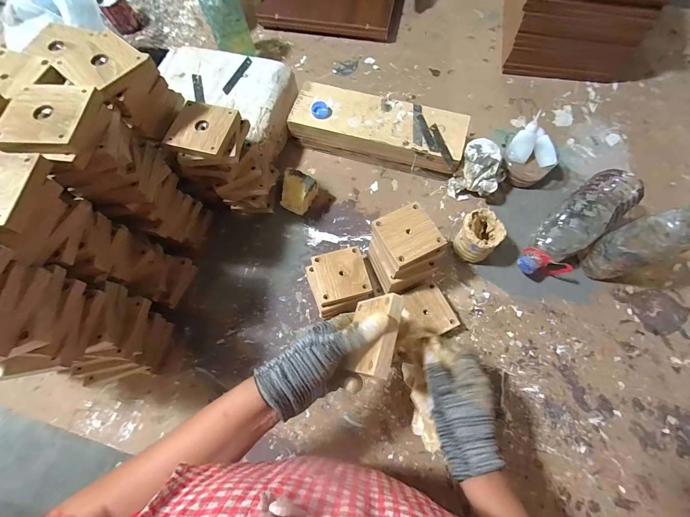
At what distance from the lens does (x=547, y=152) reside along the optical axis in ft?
1.850

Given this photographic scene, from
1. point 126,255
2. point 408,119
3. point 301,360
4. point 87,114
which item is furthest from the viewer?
point 408,119

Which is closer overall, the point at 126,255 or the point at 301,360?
the point at 301,360

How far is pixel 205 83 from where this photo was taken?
58.7 cm

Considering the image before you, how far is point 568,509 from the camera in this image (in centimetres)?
41.4

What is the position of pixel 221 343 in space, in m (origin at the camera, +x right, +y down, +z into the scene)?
(-0.204, 0.141, 0.498)

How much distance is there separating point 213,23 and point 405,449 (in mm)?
869

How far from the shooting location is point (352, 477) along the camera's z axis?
23.7cm

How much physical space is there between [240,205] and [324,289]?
25.3 centimetres

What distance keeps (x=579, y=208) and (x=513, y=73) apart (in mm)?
402

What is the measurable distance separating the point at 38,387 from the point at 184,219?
334mm

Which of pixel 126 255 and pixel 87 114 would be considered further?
pixel 126 255

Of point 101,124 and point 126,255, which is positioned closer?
point 101,124

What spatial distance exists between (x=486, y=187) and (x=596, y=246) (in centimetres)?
20.2

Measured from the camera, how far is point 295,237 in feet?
1.913

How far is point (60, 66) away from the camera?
0.361 m

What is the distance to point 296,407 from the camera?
0.288 meters

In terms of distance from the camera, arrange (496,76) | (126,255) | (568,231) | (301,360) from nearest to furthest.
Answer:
(301,360) → (126,255) → (568,231) → (496,76)

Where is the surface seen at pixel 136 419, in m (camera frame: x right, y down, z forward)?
(-0.311, 0.240, 0.448)

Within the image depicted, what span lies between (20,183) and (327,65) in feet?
2.141

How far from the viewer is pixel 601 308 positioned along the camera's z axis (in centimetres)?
52.9

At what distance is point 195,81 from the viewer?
1.929 ft

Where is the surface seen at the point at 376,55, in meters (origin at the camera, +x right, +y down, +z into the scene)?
(0.076, -0.493, 0.729)
